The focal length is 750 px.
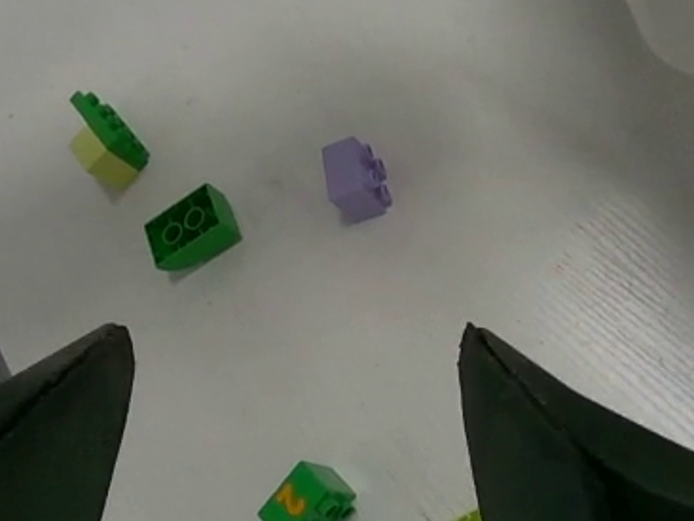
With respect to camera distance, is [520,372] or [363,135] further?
[363,135]

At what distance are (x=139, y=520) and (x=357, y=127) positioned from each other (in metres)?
0.244

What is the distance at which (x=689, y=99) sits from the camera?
345 millimetres

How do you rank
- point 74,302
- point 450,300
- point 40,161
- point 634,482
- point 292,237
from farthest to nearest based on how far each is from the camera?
point 40,161, point 74,302, point 292,237, point 450,300, point 634,482

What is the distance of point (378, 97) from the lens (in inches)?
16.55

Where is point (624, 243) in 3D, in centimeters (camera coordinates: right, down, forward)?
(12.4, -0.8, 33.4)

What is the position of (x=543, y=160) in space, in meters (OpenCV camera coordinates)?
(0.096, -0.049, 0.365)

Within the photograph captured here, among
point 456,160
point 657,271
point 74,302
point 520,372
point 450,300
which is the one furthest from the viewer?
point 74,302

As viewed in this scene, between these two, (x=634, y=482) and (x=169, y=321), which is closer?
(x=634, y=482)

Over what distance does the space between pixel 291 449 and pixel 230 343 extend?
0.232ft

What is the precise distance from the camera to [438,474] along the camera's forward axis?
1.093 ft

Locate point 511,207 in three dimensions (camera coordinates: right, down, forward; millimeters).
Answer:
(80, -26, 364)

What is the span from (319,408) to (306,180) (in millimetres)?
130

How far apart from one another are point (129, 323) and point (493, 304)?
0.718 ft

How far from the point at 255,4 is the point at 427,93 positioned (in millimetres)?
155

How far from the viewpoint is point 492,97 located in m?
0.389

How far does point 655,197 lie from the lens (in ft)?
1.101

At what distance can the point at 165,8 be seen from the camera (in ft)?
1.731

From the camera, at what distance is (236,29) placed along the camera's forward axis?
1.607 ft

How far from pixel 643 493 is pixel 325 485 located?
267 mm

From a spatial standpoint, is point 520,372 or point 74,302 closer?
point 520,372

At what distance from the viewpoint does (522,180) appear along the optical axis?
0.366 meters

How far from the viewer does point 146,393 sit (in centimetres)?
41.8
